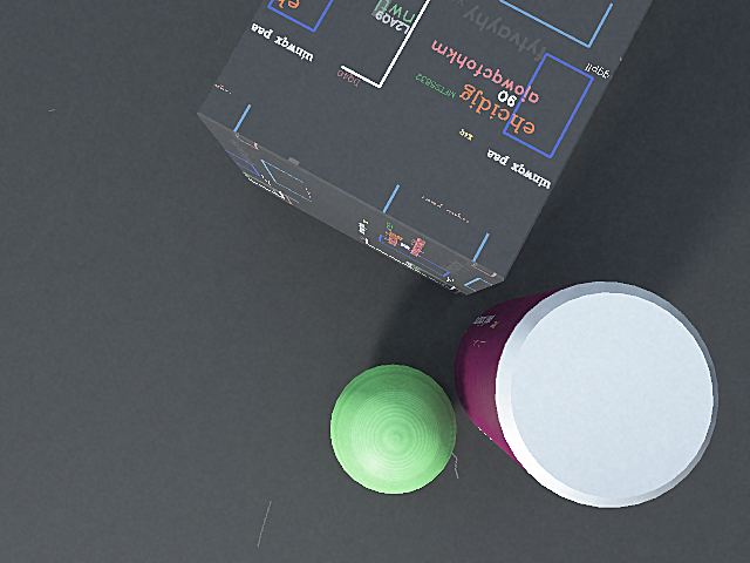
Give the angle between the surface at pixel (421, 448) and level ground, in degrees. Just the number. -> 24
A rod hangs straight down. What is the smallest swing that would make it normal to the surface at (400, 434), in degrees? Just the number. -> 7
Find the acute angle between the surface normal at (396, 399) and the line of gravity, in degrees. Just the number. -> 34
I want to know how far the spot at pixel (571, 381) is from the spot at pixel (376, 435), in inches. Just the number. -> 3.4
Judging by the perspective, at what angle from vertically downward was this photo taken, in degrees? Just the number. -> 5
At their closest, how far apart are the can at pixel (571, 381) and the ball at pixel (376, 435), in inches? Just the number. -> 0.3
